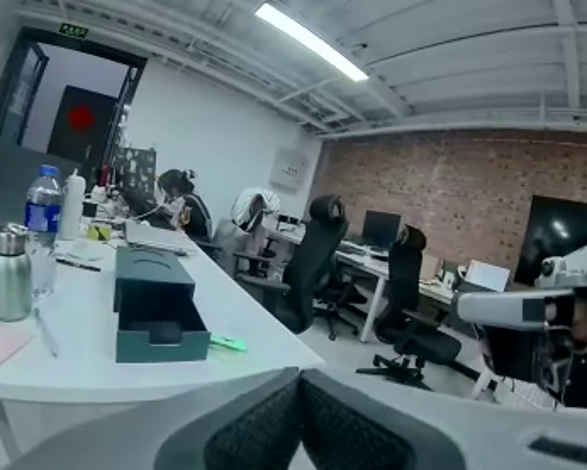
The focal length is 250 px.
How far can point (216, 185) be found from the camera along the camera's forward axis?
3902mm

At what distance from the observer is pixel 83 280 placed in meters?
0.469

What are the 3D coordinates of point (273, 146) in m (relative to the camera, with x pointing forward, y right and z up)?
(4.287, -0.337, 1.520)

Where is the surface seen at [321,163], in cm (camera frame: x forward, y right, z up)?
(477.9, 52.8, 136.4)

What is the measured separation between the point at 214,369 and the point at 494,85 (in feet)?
11.040

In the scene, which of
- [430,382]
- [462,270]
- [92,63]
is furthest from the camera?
[92,63]

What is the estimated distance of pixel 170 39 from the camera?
8.989ft

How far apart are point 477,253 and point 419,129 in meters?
1.790

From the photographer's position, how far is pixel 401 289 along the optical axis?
5.549ft

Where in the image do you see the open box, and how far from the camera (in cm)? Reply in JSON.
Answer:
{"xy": [160, 311], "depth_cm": 44.5}

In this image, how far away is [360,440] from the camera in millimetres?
61

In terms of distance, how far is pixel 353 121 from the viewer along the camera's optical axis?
4099 millimetres

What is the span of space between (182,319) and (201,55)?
12.235 ft

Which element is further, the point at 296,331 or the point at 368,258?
the point at 368,258

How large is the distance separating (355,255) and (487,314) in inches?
107.09

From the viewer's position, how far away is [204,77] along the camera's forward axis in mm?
3421

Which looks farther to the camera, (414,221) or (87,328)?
(414,221)

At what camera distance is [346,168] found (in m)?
4.197
